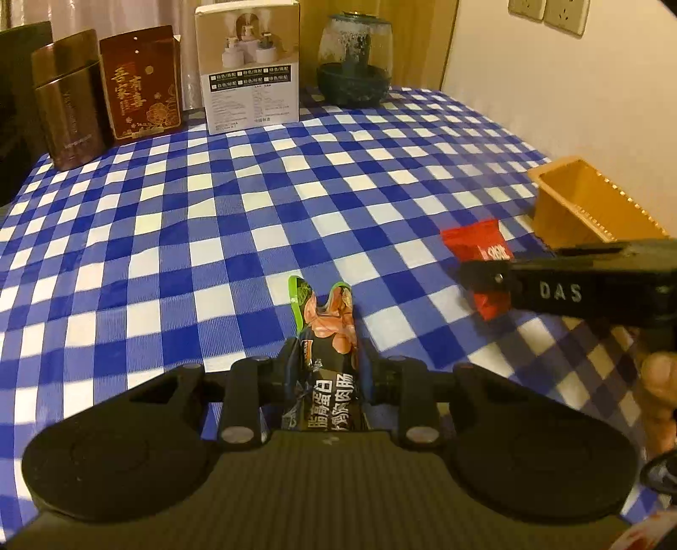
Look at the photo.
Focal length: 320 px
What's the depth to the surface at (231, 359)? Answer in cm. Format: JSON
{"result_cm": 18.3}

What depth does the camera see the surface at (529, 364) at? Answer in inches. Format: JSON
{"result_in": 7.4}

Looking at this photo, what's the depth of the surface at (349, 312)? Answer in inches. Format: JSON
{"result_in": 6.3}

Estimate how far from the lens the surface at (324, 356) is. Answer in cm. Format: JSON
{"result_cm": 13.7}

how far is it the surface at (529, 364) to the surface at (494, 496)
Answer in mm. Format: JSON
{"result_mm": 192}

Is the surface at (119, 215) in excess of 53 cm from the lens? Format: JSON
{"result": false}

